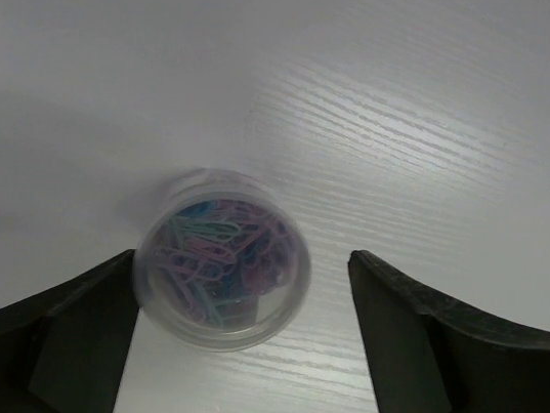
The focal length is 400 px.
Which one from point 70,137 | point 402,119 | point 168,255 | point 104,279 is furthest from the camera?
point 402,119

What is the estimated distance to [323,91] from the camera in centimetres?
18.3

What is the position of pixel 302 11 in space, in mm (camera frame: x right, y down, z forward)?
(12, -85, 176)

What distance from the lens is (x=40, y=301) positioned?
0.092m

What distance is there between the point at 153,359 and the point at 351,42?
174 millimetres

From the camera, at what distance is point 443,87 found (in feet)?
0.633

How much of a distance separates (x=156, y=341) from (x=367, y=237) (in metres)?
0.114

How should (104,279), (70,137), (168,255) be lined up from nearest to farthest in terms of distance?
(104,279)
(168,255)
(70,137)

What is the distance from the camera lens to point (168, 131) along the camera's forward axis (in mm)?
174

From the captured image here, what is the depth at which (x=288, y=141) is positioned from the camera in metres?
0.184

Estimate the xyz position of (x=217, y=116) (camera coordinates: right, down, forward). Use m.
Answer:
(-0.025, -0.040, 0.177)

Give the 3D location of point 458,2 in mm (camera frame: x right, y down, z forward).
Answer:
(84, -94, 188)

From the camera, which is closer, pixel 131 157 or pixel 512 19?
pixel 131 157

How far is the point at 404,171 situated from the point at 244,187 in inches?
3.07

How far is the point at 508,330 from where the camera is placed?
7.4cm

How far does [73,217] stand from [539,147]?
228 mm

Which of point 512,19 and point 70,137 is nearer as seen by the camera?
point 70,137

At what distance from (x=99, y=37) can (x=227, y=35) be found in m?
0.053

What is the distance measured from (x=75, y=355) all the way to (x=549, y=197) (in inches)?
9.01

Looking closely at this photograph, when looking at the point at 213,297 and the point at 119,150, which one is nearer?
the point at 213,297

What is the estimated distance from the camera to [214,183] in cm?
18.0

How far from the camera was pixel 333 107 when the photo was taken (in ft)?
0.608

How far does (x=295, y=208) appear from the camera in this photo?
0.622 feet
